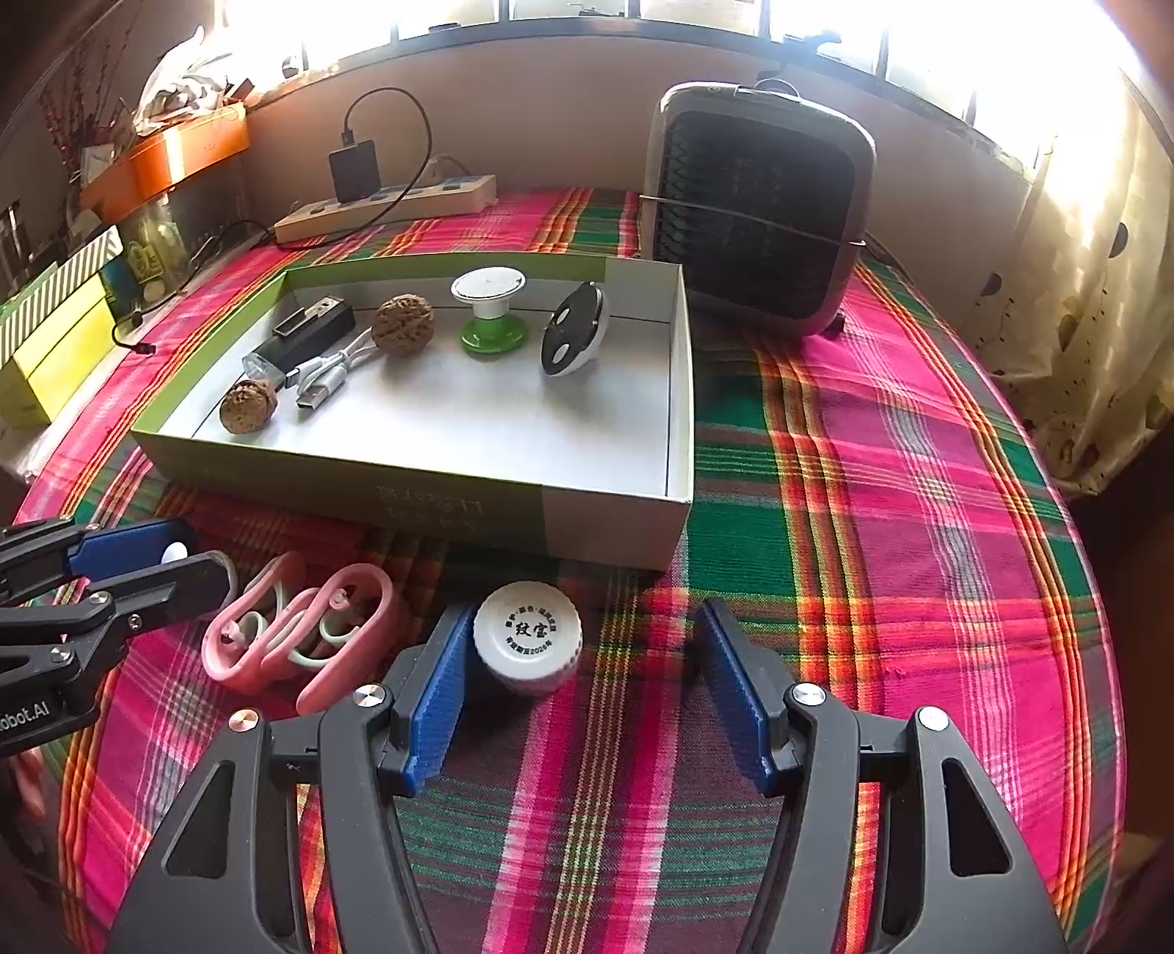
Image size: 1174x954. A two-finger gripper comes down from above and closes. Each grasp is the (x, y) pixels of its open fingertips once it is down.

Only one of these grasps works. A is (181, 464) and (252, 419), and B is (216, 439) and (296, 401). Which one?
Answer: B

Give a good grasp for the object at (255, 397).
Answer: [[219, 446], [295, 398]]

